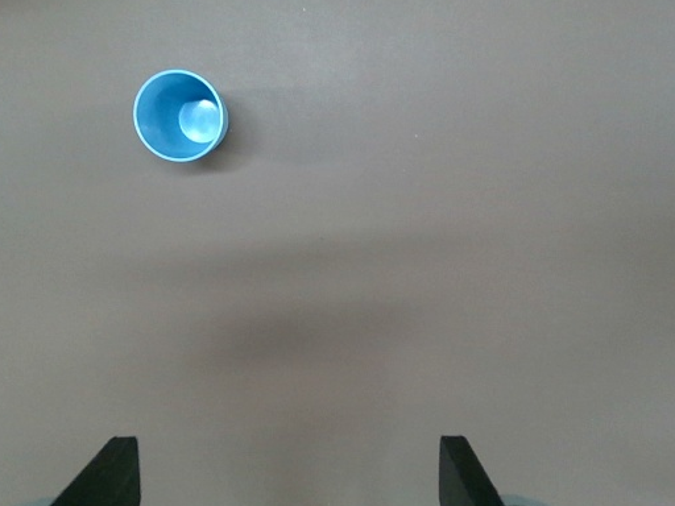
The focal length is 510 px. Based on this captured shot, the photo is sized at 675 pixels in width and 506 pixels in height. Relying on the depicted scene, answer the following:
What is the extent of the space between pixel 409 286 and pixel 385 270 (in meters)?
0.035

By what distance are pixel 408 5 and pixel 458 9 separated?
54 millimetres

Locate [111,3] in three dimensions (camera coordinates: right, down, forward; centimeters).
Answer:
(-23.4, -25.9, 51.9)

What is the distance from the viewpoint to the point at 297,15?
53.5 centimetres

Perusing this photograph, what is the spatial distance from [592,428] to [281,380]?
0.417 meters

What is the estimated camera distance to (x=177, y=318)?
605mm

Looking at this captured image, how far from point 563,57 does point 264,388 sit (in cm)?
51.7

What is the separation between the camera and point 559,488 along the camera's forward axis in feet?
2.293

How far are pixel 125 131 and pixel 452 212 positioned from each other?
37.8cm

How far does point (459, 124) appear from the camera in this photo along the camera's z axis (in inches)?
22.60

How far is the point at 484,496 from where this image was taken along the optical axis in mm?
116

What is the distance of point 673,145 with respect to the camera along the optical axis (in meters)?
0.595

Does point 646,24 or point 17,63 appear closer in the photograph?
point 17,63

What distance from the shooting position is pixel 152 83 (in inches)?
18.28

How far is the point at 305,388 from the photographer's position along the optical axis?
63.9cm

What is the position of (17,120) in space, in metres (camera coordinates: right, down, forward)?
(-0.346, -0.144, 0.540)

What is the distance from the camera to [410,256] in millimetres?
607

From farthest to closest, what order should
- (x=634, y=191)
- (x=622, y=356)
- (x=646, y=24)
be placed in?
(x=622, y=356), (x=634, y=191), (x=646, y=24)

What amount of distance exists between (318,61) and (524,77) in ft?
0.745

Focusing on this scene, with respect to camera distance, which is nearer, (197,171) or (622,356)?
(197,171)

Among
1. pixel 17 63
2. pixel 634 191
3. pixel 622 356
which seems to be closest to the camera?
pixel 17 63

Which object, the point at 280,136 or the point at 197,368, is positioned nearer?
the point at 280,136

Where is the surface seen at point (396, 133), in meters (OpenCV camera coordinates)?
(0.065, -0.133, 0.572)
